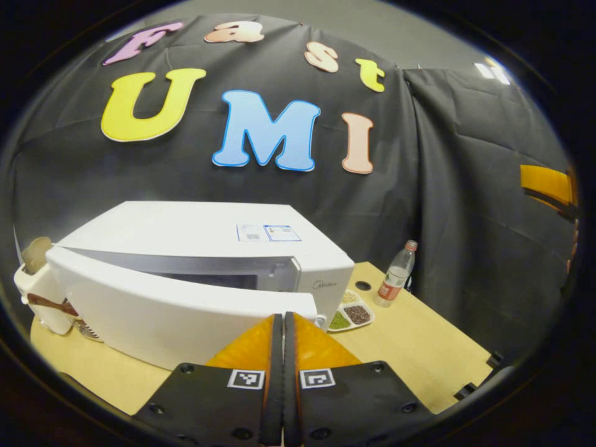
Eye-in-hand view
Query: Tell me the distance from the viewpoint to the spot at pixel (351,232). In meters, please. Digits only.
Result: 0.828
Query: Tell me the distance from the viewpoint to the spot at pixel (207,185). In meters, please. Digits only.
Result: 0.548
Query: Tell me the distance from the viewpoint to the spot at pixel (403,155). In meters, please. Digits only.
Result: 0.838
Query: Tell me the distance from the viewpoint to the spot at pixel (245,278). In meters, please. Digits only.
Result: 0.258
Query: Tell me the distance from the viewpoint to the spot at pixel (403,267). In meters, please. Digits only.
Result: 0.478
